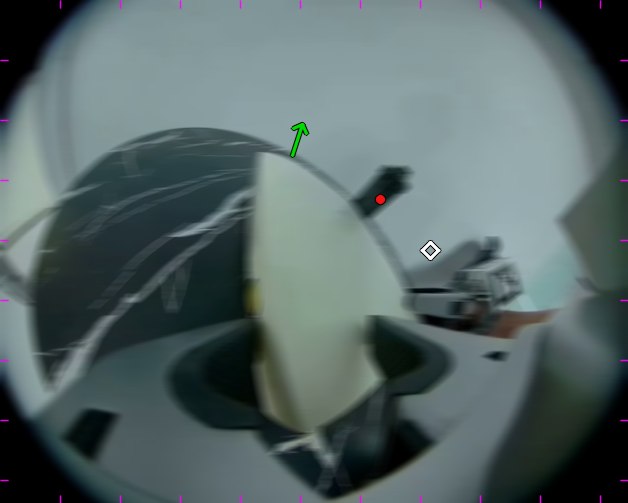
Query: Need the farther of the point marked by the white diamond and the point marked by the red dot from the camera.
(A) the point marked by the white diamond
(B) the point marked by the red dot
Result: A
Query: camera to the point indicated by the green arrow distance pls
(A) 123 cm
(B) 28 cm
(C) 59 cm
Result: C
